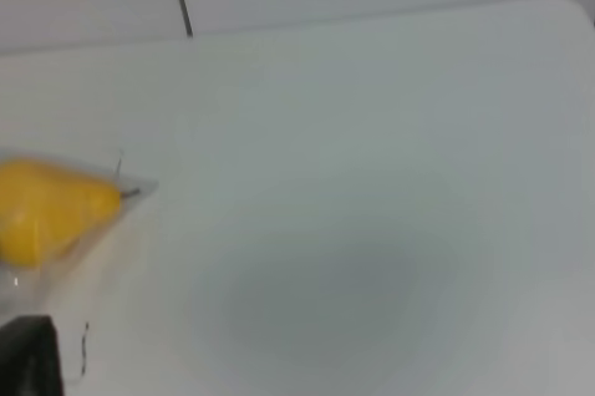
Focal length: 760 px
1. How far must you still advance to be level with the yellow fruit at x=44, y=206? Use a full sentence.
Moving straight along its axis, the tool tip reaches the level of the yellow fruit at x=44, y=206 after 378 millimetres.
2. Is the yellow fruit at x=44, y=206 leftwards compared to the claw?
Yes.
